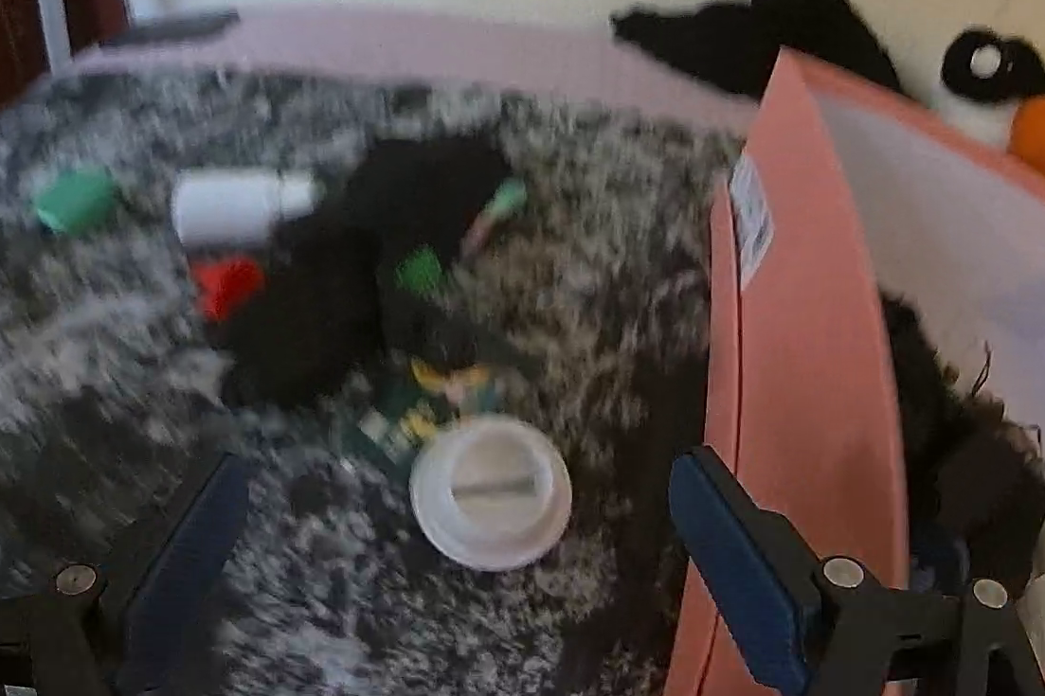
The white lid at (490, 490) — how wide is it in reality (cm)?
5.9cm
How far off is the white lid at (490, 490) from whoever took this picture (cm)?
20.6cm
